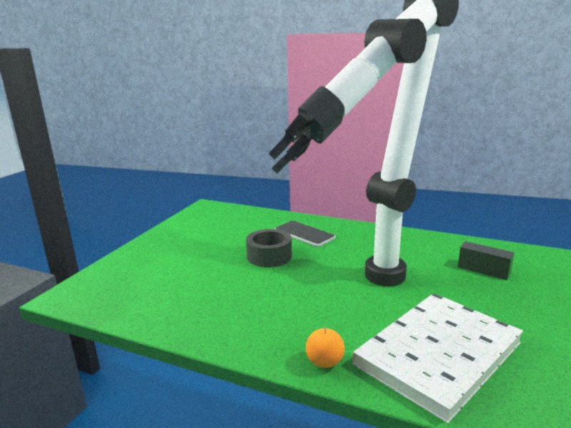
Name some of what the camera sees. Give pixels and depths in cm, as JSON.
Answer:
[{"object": "block", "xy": [485, 260], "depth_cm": 97.3}, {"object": "phone", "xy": [307, 233], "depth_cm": 118.0}, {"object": "book", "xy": [438, 354], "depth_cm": 71.5}]

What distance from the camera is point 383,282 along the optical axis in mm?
942

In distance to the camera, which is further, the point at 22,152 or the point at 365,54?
the point at 22,152

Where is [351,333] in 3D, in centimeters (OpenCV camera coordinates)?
(11.6, 21.0, 80.7)

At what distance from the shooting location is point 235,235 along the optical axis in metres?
1.202

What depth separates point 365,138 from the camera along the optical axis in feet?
8.644

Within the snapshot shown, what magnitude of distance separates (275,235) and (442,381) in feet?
1.776

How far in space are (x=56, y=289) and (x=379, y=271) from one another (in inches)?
26.74

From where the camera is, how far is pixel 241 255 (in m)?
1.092

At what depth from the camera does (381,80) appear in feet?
8.156

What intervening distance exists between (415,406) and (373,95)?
2118 mm

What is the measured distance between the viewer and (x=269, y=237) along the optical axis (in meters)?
1.108

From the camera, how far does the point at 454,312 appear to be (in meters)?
0.816

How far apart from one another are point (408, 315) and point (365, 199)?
6.547ft

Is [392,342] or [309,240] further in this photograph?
[309,240]

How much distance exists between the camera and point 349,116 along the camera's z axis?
8.621ft

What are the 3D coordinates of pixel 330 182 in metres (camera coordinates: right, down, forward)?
(0.275, -0.195, 2.823)
